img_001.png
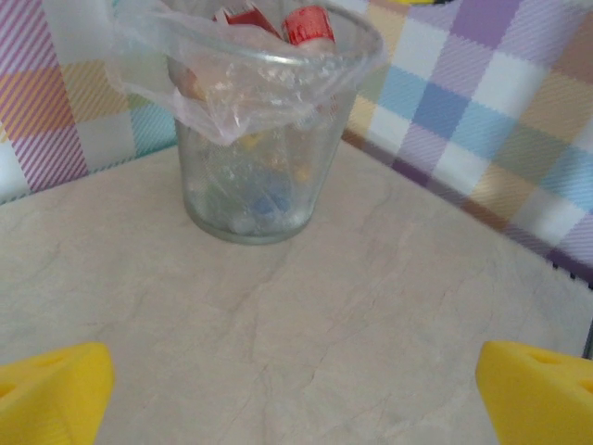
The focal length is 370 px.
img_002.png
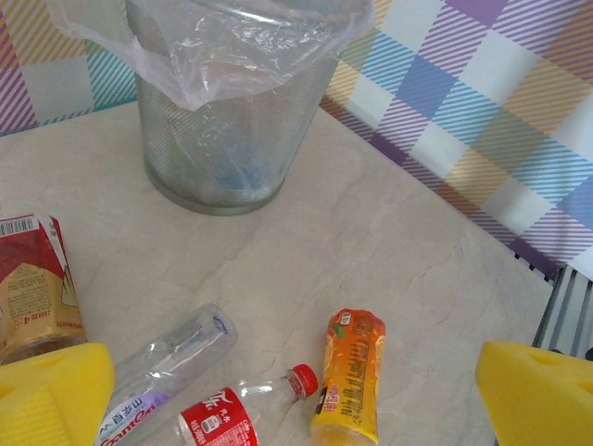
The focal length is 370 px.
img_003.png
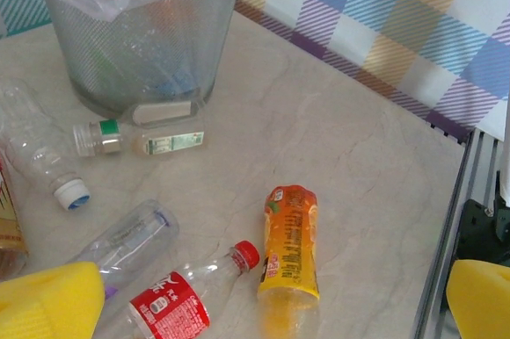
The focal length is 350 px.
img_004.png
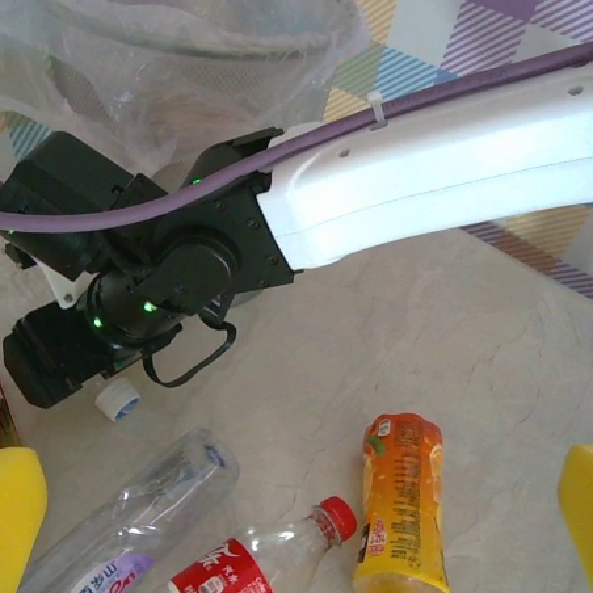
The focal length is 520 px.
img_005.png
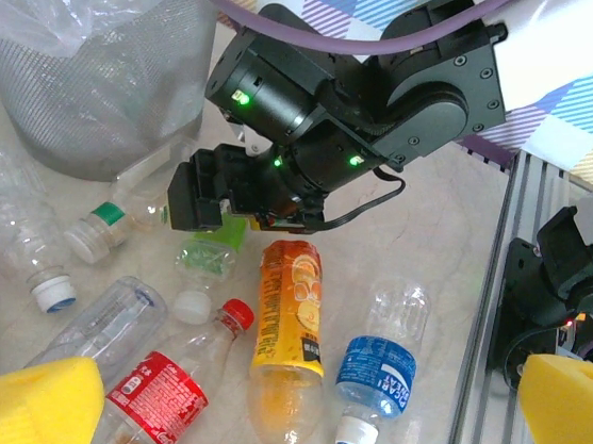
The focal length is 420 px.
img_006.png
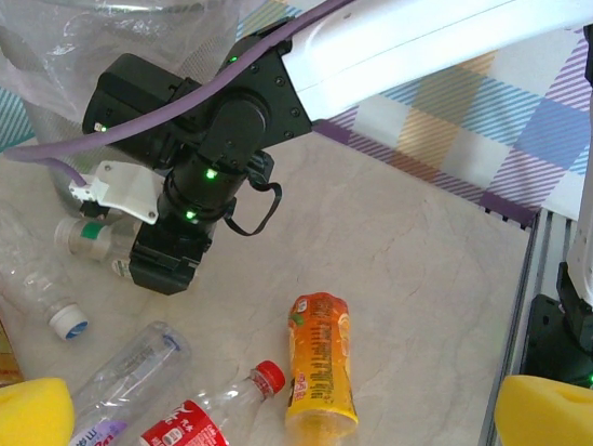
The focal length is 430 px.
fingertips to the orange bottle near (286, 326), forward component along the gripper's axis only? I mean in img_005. about 210 mm
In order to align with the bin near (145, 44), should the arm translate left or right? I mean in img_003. left
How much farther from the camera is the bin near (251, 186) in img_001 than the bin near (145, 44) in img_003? 68 mm
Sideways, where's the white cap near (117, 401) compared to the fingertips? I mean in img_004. left 145 mm
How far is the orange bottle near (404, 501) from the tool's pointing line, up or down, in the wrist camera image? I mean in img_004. down 223 mm
